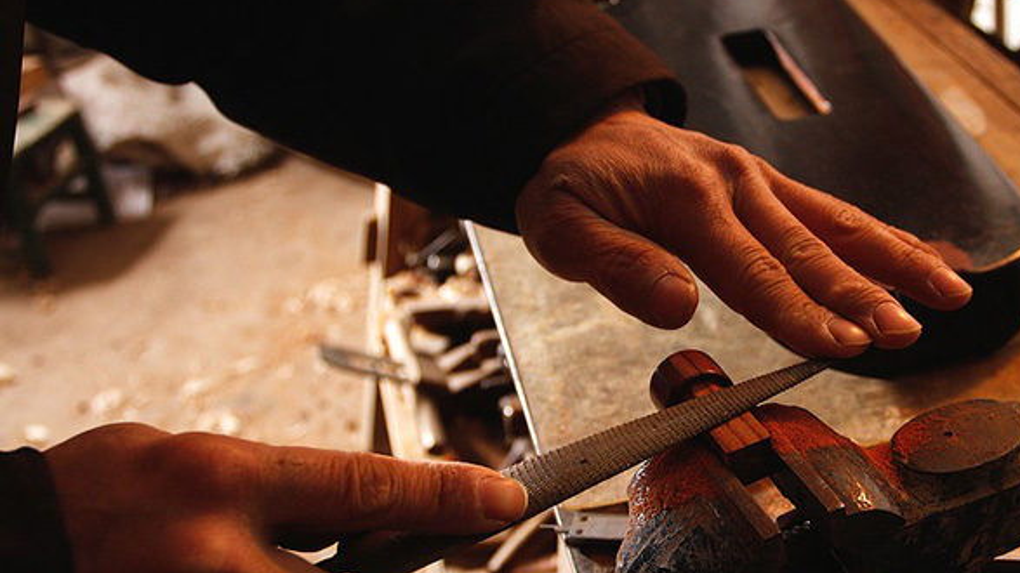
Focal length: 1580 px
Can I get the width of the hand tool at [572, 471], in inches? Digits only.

0.7

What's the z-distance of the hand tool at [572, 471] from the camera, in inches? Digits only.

22.3

